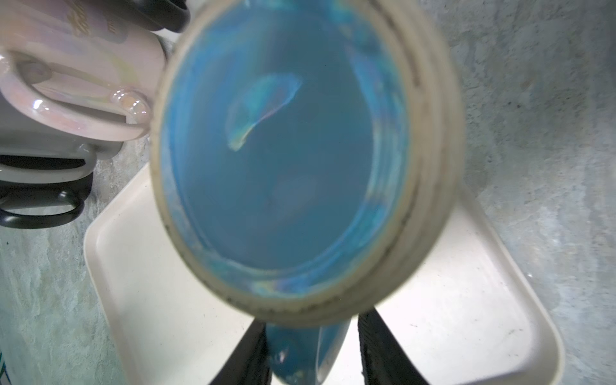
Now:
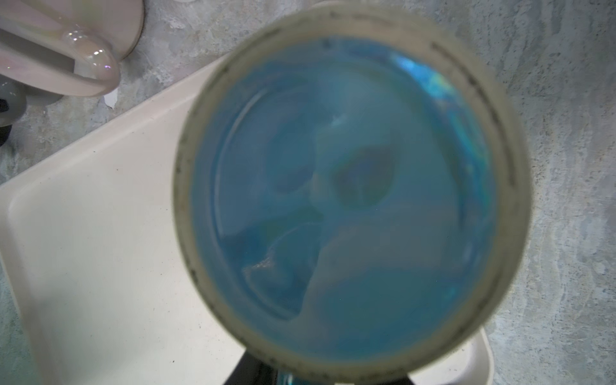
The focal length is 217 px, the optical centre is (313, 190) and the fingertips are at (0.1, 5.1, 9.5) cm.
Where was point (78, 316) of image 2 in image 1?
[149, 327]
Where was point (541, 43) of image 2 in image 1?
out of view
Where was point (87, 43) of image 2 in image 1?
[128, 98]
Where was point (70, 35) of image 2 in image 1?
[115, 95]
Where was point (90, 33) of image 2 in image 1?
[129, 90]
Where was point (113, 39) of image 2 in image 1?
[146, 91]
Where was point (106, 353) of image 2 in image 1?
[173, 358]
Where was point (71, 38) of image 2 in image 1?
[116, 97]
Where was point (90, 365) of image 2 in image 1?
[162, 370]
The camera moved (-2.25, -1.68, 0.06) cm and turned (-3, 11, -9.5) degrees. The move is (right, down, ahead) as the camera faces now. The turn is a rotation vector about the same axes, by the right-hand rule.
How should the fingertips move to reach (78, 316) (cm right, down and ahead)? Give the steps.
Same point in image 1: (149, 327)
Lens distortion: small
Corrected for the turn = (149, 327) rotated by (3, -11, 9.5) degrees = (54, 300)
Disparity in x = 54 - 78 = -24 px
Pixels from centre = 54 - 313 = -259 px
Depth = (focal length * move right - pixels from centre * move ahead) / disparity = (217 * (-2.25) - (-259) * 0.06) / (-24) = (-488.25 - (-15.54)) / (-24) = -472.71 / (-24) = 19.7 cm
Right of the camera ≈ -21.5 cm
Down from the camera ≈ 10.7 cm
From the fingertips = (right, down, depth) - fingertips = (-21.5, 10.7, 19.7) - (0.1, 5.1, 9.5) = (-21.6, 5.6, 10.2) cm
Between the fingers? no
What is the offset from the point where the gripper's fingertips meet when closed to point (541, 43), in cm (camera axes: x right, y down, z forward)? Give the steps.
Same point in image 1: out of view, so can't triangulate
Estimated depth ≈ 14.0 cm
Right of the camera ≈ 14.7 cm
Down from the camera ≈ -8.9 cm
From the fingertips = (right, down, depth) - fingertips = (14.7, -8.9, 14.0) - (0.1, 5.1, 9.5) = (14.6, -14.0, 4.5) cm
Between the fingers? no
